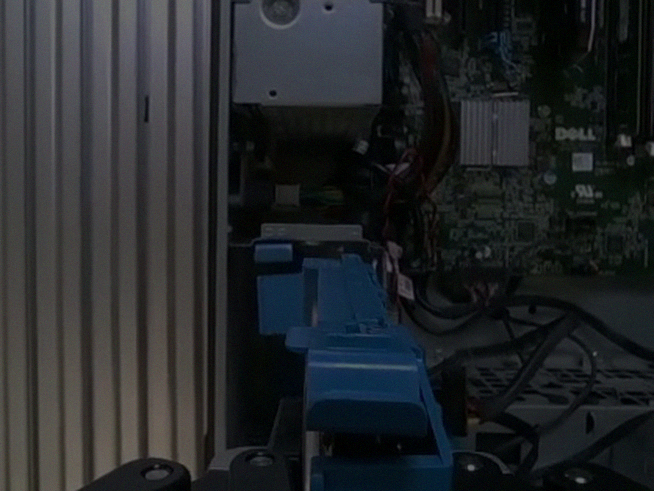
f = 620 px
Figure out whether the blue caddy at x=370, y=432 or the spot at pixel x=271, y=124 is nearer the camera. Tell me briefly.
The blue caddy at x=370, y=432 sits closer.
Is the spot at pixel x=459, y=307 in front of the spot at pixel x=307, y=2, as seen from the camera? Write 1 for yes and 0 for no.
0
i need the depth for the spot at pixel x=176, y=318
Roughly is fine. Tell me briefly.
The spot at pixel x=176, y=318 sits about 42 cm away.
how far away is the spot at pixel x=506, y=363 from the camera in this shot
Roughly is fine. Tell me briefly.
The camera is 41 cm from the spot at pixel x=506, y=363.
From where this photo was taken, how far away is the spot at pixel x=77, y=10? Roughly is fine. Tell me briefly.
41 cm.
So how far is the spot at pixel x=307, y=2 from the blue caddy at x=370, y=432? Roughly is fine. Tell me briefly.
Approximately 20 cm.
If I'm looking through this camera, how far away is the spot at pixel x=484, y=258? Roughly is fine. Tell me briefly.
41 cm or so.
